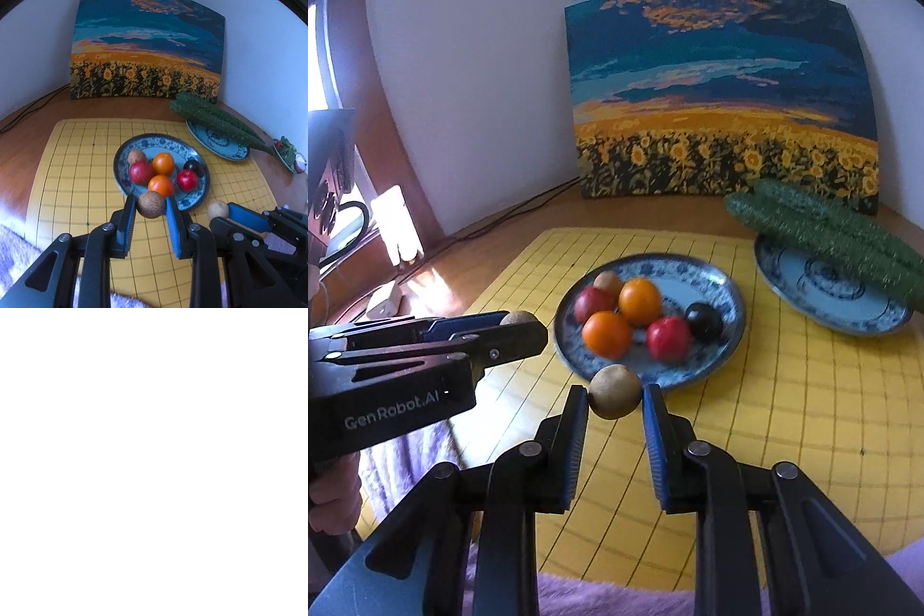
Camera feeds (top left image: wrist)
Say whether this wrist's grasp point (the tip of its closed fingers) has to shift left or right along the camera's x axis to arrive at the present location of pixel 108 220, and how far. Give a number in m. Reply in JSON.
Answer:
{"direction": "left", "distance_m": 0.051}

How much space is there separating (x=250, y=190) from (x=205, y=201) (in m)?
0.120

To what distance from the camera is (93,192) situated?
6.90 inches

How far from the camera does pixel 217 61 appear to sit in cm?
40.4

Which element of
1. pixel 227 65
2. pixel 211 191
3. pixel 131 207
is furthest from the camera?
pixel 227 65

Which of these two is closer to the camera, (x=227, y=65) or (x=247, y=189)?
(x=247, y=189)

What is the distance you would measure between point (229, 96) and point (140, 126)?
450 mm

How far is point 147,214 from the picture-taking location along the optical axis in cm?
10.8

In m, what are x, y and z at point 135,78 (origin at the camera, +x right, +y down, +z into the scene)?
(-0.051, -0.209, 0.362)

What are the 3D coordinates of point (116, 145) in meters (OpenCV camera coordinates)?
(-0.063, -0.015, 0.242)

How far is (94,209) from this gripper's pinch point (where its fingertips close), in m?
0.081

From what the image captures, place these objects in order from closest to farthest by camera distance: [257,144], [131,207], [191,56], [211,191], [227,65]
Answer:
1. [131,207]
2. [211,191]
3. [257,144]
4. [191,56]
5. [227,65]

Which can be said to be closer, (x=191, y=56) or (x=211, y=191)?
(x=211, y=191)

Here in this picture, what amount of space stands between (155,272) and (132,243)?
0.147ft

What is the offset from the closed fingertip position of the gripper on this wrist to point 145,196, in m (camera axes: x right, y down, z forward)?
(-0.002, -0.007, -0.016)

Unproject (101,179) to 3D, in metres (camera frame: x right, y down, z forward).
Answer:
(-0.074, 0.036, 0.192)

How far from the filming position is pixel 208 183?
20.8 centimetres

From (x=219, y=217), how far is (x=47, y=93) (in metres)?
0.495

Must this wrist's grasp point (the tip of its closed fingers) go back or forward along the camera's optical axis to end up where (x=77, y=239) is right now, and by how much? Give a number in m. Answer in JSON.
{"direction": "back", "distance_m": 0.062}

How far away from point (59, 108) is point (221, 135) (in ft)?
1.344

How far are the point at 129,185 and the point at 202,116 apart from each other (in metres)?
0.205

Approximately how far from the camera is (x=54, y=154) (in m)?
0.200

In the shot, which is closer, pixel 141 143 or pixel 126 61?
pixel 141 143

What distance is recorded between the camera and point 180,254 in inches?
2.45

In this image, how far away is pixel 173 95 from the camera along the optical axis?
0.426m

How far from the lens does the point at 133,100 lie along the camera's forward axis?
37.1 cm

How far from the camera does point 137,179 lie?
17.7 centimetres
